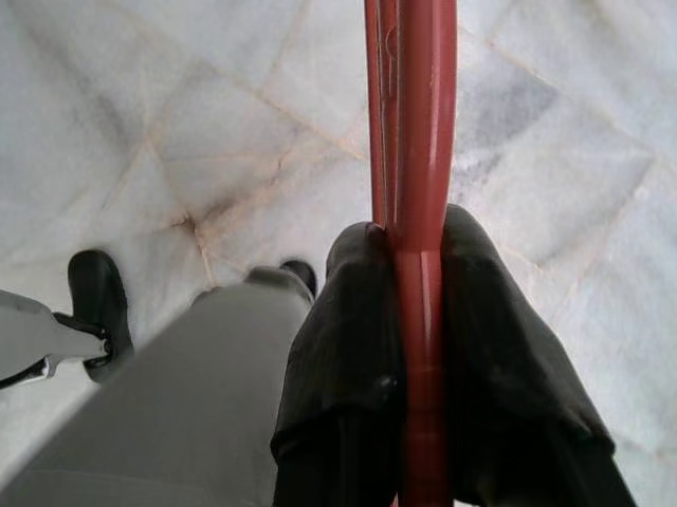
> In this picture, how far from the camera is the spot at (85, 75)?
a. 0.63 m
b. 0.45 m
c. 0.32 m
a. 0.63 m
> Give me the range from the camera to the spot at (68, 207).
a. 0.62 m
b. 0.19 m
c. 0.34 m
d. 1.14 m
a. 0.62 m
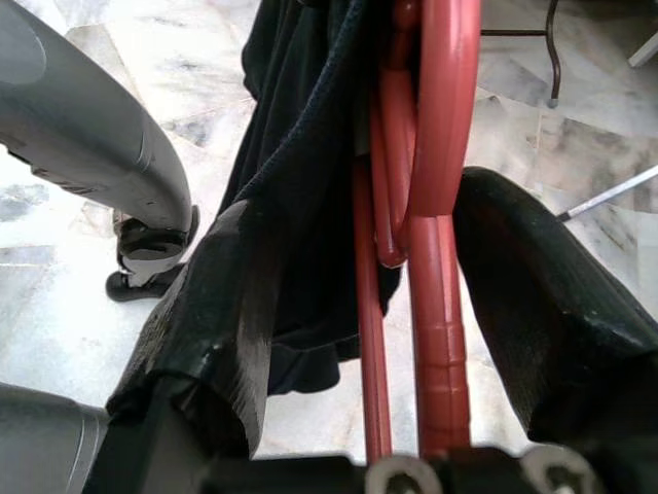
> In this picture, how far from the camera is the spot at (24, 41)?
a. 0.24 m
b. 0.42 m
a. 0.24 m
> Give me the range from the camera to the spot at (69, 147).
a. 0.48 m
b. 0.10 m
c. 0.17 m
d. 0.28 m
d. 0.28 m
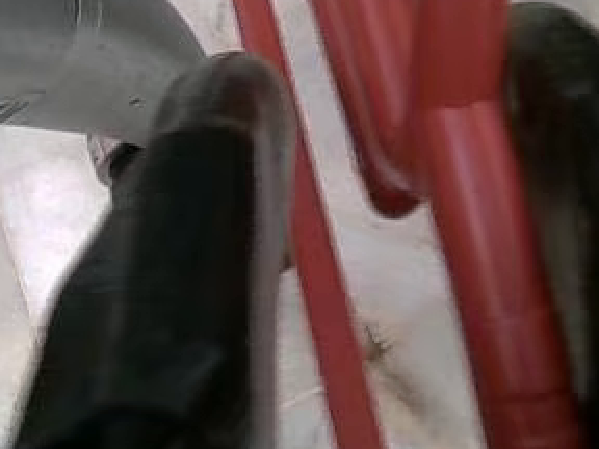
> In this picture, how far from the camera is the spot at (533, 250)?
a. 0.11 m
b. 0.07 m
b. 0.07 m
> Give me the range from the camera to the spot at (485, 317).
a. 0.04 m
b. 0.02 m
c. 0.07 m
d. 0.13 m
c. 0.07 m
